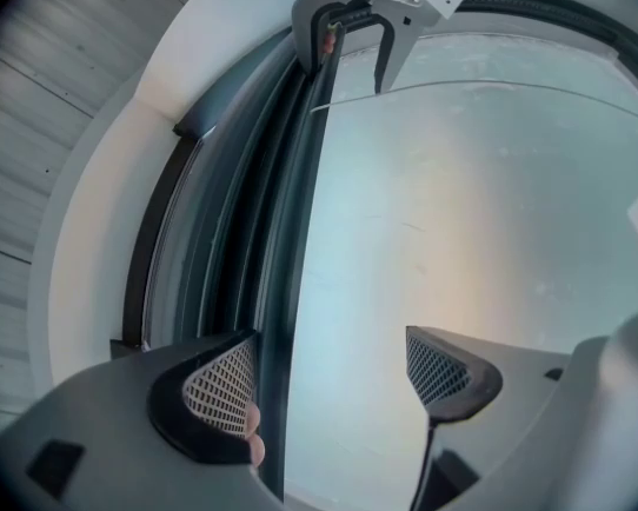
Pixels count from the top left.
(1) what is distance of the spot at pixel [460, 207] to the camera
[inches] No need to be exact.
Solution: 5 inches.
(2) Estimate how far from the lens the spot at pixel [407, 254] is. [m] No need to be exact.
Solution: 0.13 meters.
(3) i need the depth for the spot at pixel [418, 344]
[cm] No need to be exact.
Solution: 8 centimeters.
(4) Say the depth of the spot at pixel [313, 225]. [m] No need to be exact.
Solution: 0.19 meters.
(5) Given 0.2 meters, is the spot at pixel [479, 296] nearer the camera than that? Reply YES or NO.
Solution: YES.
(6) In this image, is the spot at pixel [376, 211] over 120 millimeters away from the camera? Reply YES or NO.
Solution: YES.
